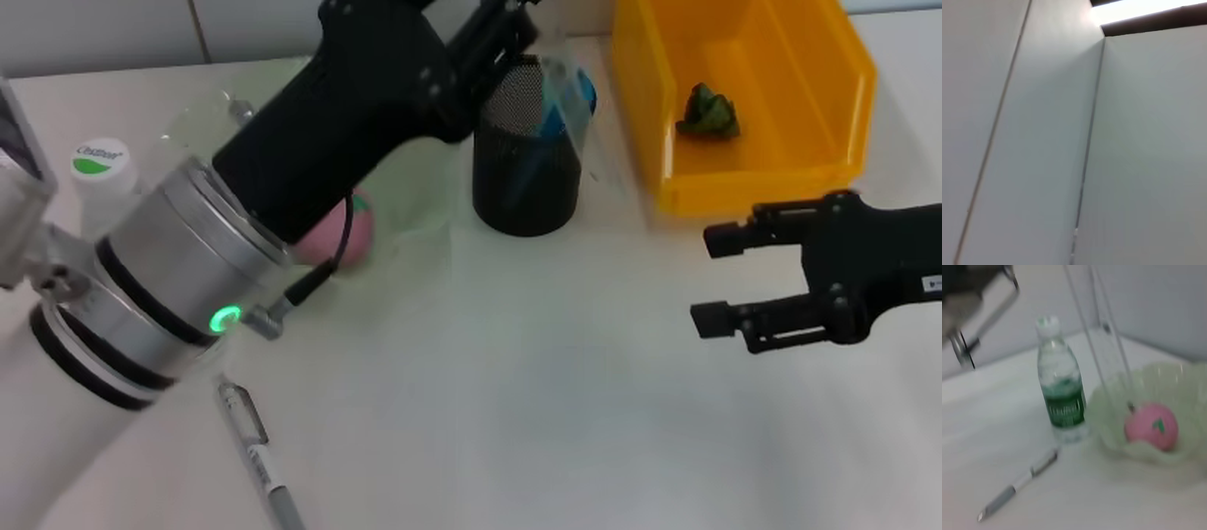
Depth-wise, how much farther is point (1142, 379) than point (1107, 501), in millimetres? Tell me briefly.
by 145 millimeters
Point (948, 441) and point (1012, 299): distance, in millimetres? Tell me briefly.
It's about 403 millimeters.
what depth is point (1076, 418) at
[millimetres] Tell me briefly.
I'd say 475 millimeters.
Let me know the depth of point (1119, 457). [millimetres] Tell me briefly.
Maybe 450 millimeters.
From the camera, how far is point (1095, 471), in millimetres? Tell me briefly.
437 millimeters from the camera.
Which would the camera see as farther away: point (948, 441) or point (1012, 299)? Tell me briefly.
Farther: point (1012, 299)
